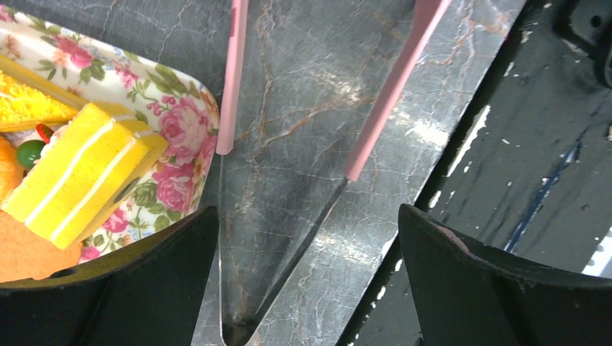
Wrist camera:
Prompt: What is the lateral distance, with direction, from the gripper tips to the yellow cake located at (92, 165)?
Response: 3.8 inches to the left

Prompt: Is the flowered tray located at (100, 72) less than 10 inches away from the gripper tips or not?
Response: yes

Prompt: How far does the hand have to reach forward to get level with the yellow cake located at (92, 165)?
Response: about 0.4 inches

